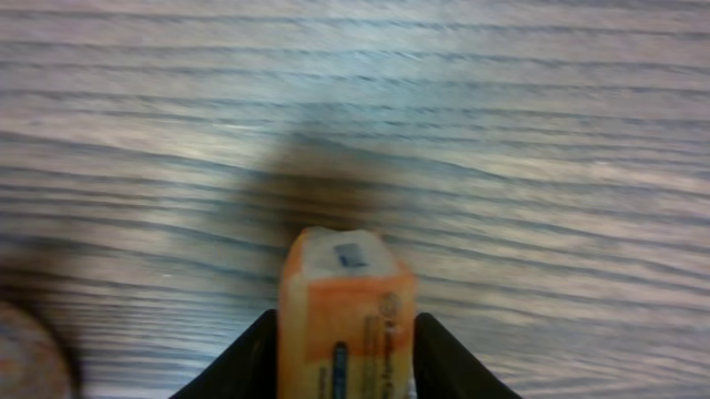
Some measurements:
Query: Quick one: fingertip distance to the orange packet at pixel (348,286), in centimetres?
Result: 2.9
